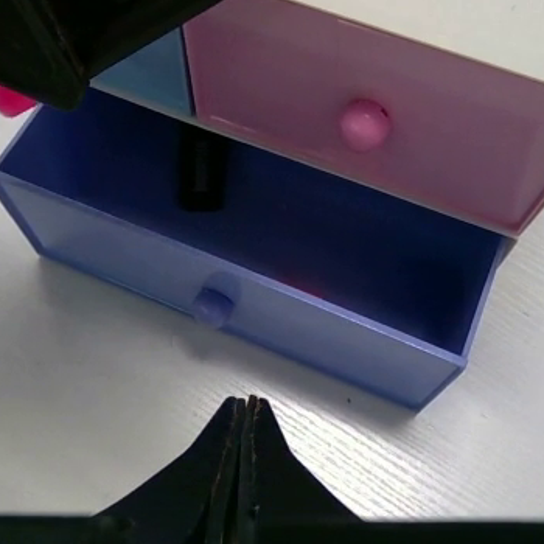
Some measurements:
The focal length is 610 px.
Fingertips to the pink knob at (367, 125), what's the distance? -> 129 mm
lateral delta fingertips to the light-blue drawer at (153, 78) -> 46 mm left
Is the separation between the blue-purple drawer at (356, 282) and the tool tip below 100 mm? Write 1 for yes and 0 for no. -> 0
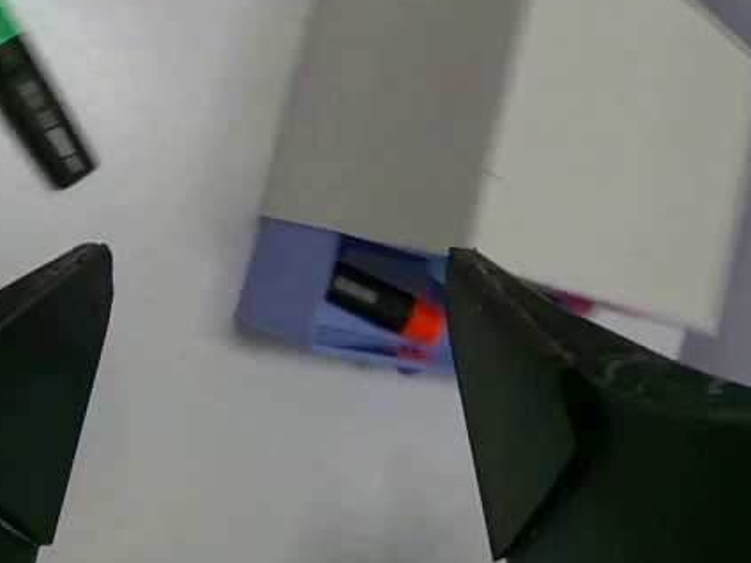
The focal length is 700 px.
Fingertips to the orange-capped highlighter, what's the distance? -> 284 mm
